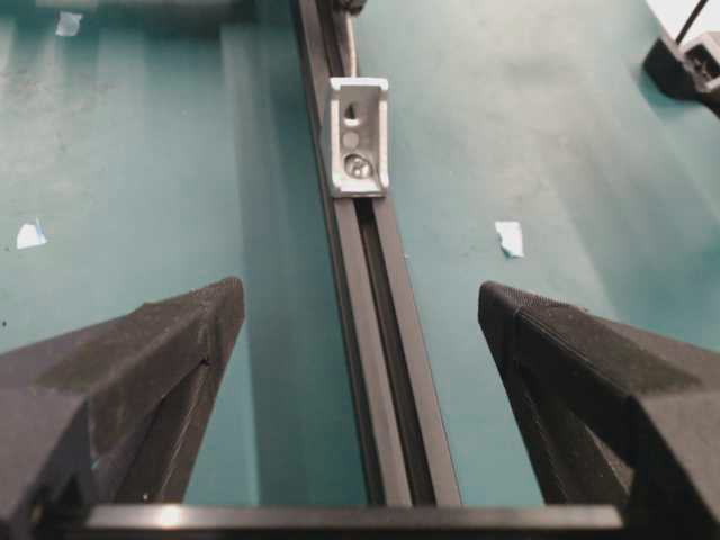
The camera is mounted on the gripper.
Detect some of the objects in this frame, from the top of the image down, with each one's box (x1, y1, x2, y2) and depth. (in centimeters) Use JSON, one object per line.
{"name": "white paper scrap", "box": [55, 11, 83, 37], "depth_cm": 32.2}
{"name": "black plastic part", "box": [644, 37, 720, 116], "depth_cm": 35.9}
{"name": "silver metal bracket", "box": [322, 78, 389, 198], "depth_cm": 24.2}
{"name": "white paper scrap", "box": [17, 218, 47, 250], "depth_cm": 24.8}
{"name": "white paper scrap", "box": [495, 222, 524, 258], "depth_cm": 28.6}

